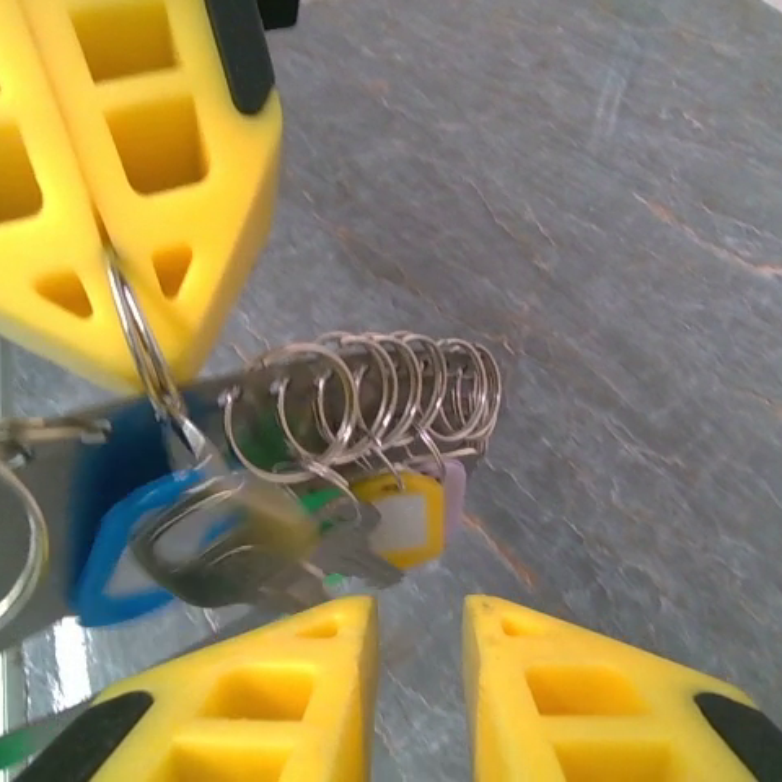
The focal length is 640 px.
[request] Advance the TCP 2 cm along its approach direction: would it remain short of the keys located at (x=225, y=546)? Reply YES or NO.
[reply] NO
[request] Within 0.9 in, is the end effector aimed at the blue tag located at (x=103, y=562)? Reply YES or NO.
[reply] NO
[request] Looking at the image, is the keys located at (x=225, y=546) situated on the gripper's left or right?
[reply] left
